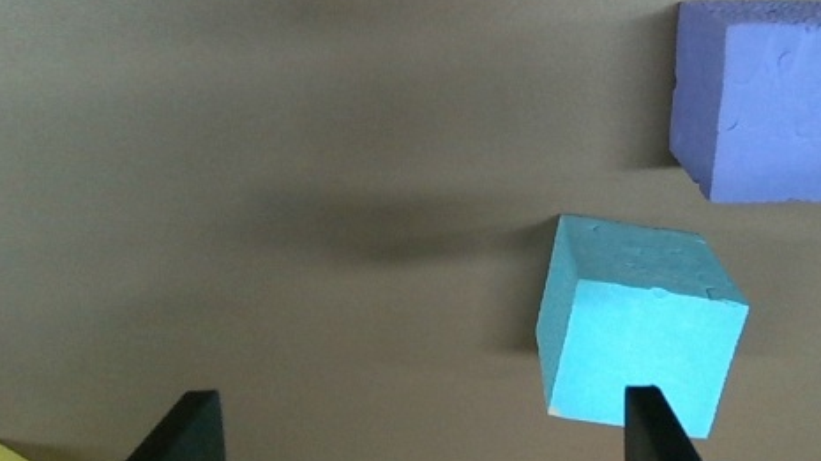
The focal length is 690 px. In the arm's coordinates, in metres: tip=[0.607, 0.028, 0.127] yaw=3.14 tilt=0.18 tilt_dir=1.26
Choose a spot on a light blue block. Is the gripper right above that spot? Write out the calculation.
Light blue block: at (643, 332)
Where the gripper would land: (458, 200)
Error right in the picture ≈ 0.069 m
Error up in the picture ≈ -0.028 m
Picture right, in the arm's axes = (cos(yaw), sin(yaw)) = (cos(3.14), sin(3.14)) = (-1.000, 0.002)
Picture up, in the arm's axes = (-sin(yaw), cos(yaw)) = (-0.002, -1.000)
Move = error right × picture right + error up × picture up = 0.069 × (-1.000, 0.002) + (-0.028) × (-0.002, -1.000) = (-0.069, 0.028) m
New position = tip + move = (0.607, 0.028) + (-0.069, 0.028) = (0.538, 0.056) m
Length of the move = √((-0.069)² + 0.028²) = 0.074 m
Lined up (within 0.02 m)? 0.074 ≥ 0.02, so no
